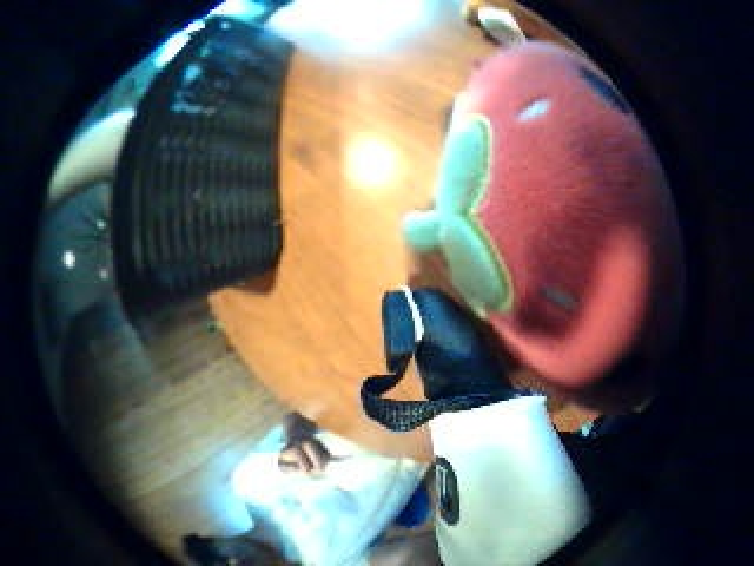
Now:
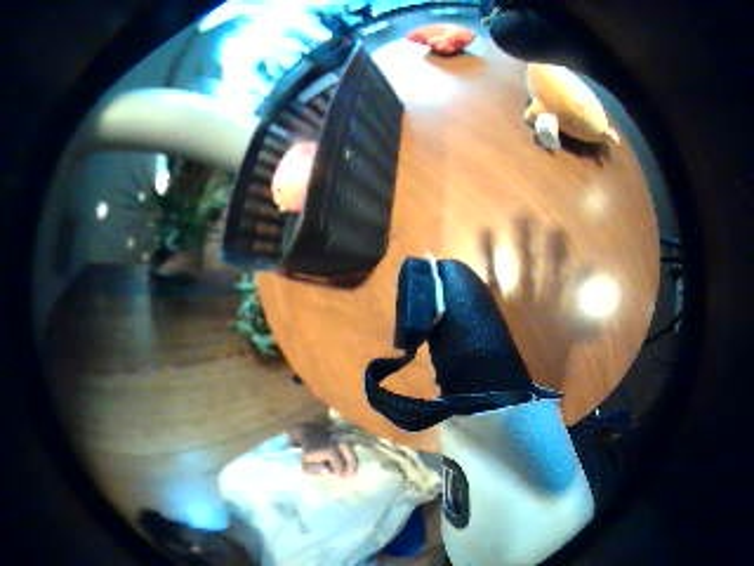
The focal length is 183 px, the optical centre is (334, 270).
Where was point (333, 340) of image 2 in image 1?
[273, 347]
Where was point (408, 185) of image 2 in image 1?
[289, 143]
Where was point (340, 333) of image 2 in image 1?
[276, 341]
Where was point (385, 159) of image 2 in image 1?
[242, 119]
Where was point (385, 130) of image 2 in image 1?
[238, 81]
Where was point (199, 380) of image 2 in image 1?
[196, 390]
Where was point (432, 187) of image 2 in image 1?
[319, 137]
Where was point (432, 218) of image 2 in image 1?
[326, 187]
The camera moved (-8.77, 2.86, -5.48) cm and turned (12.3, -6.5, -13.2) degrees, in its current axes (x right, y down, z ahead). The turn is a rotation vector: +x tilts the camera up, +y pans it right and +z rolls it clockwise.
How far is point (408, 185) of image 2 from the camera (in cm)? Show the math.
In image 1: (289, 143)
Lens distortion: too large to triangulate
Estimated depth ≈ 19.6 cm
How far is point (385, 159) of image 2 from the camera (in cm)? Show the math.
In image 1: (242, 119)
Lens distortion: too large to triangulate
Estimated depth ≈ 18.3 cm
